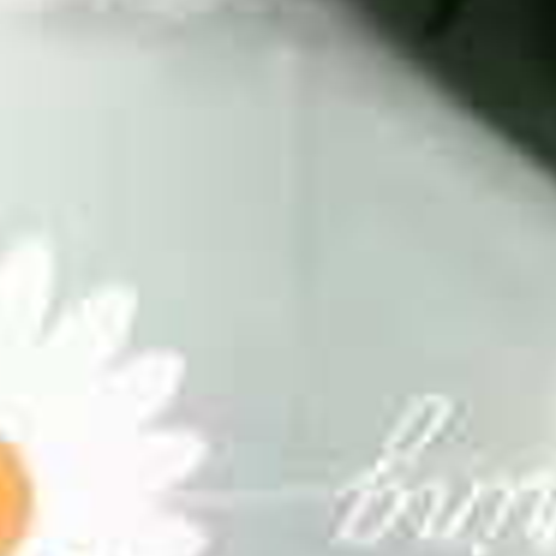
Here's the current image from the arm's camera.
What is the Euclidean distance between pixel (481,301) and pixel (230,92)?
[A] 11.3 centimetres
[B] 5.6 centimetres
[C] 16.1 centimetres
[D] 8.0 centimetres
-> [D] 8.0 centimetres
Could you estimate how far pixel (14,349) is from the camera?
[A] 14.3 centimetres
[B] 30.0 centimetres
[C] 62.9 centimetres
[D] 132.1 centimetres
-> [B] 30.0 centimetres
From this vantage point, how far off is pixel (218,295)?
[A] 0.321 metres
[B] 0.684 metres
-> [A] 0.321 metres
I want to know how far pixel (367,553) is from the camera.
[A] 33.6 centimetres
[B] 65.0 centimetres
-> [A] 33.6 centimetres
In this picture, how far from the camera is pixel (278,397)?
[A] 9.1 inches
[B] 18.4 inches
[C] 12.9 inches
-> [C] 12.9 inches
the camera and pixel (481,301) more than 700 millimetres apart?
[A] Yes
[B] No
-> [B] No
